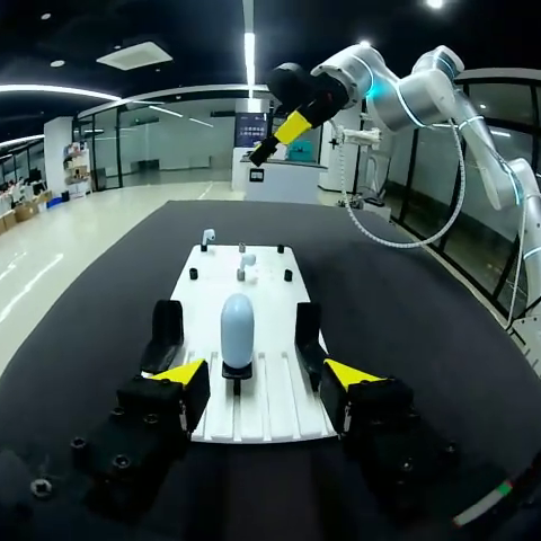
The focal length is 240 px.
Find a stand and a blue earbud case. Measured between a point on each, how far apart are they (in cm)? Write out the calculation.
Stand: pixel (238, 382), depth ≈ 16.3 cm
Blue earbud case: pixel (238, 331), depth ≈ 14.9 cm
Difference in the image plane ≈ 4.4 cm
Depth difference = 16.3 − 14.9 = 1.4 cm
Total distance = √(difference in the image plane² + depth difference²) = √(4.4² + 1.4²) = 4.6 cm
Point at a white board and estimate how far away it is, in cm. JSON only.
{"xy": [275, 415], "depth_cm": 14.4}
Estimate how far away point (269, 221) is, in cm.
53.4
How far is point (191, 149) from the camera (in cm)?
450.3
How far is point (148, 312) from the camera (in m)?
0.23
